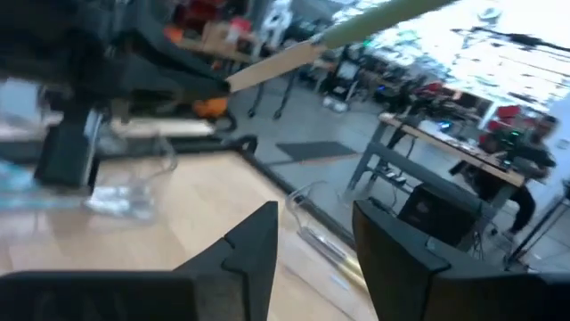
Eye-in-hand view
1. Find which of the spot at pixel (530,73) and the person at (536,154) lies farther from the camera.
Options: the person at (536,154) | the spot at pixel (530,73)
the spot at pixel (530,73)
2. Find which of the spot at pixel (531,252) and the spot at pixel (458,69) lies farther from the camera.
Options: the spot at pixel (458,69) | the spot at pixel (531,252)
the spot at pixel (458,69)
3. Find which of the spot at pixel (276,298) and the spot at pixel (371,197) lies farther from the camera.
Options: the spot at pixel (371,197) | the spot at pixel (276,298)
the spot at pixel (371,197)
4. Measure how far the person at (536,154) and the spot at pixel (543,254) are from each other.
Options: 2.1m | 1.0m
1.0m
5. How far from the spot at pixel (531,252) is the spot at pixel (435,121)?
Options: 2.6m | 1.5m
1.5m
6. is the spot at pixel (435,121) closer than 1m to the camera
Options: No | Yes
No
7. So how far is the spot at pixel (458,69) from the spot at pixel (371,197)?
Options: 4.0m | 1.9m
1.9m
